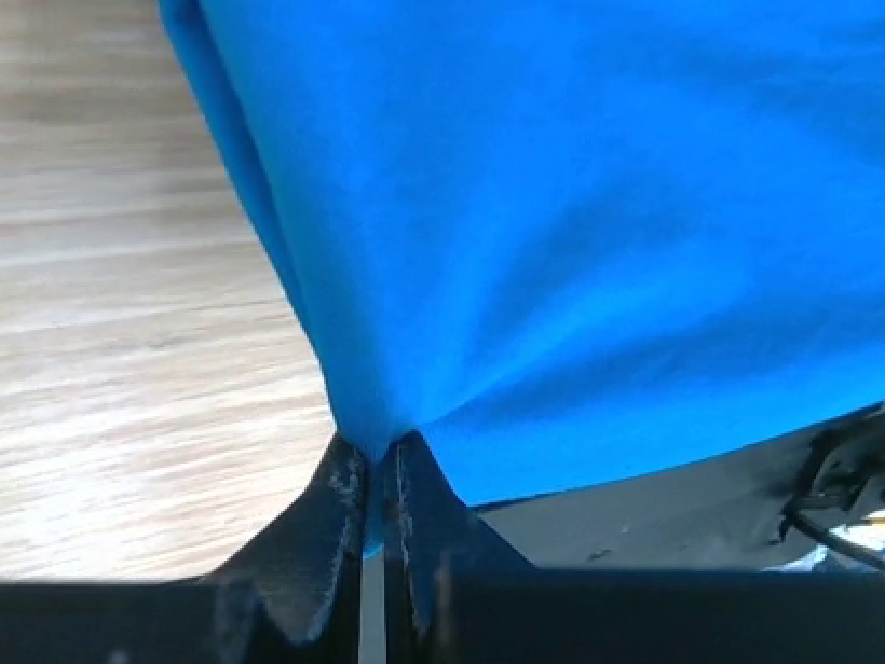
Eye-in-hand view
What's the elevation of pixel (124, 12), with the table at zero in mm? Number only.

0

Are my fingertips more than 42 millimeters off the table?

Yes.

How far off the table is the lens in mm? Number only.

179

